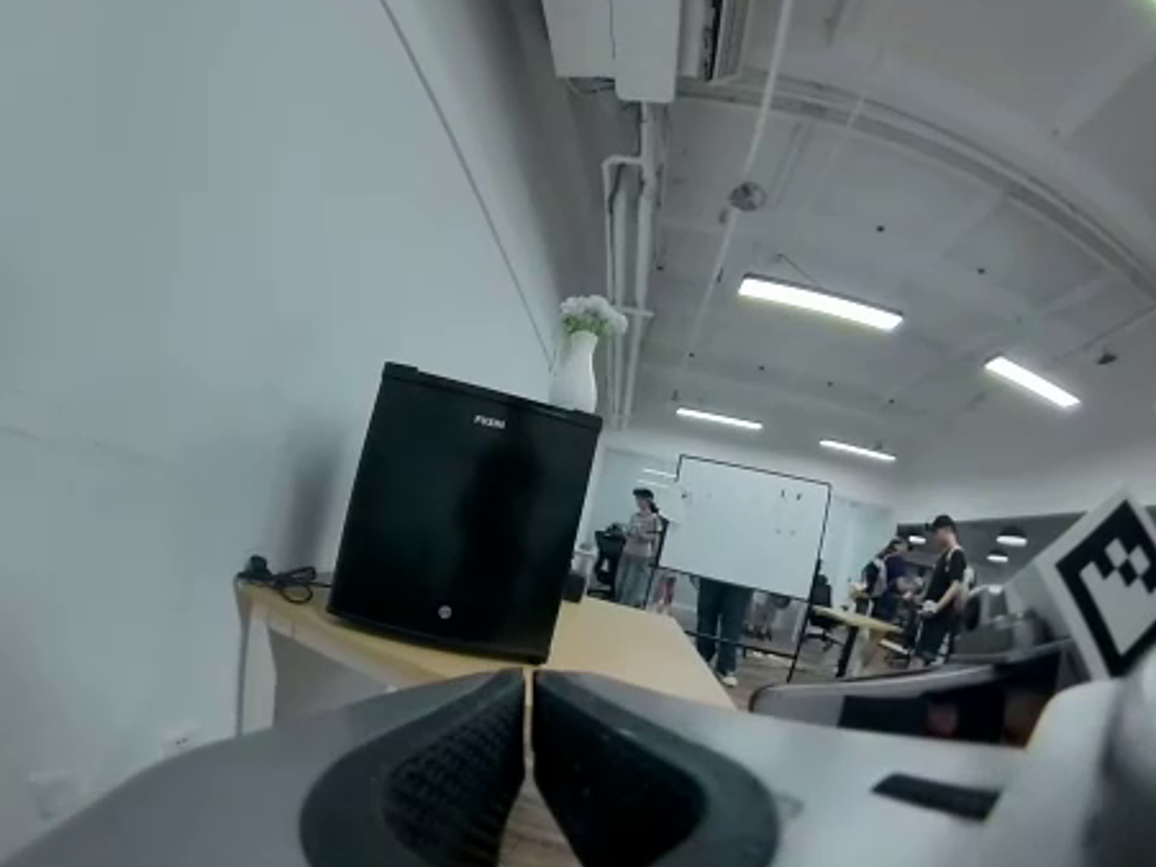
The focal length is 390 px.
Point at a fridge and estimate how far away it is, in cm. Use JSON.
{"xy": [465, 547], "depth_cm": 67.3}
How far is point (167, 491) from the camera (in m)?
0.523
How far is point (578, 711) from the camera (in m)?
0.087
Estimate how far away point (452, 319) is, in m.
1.368
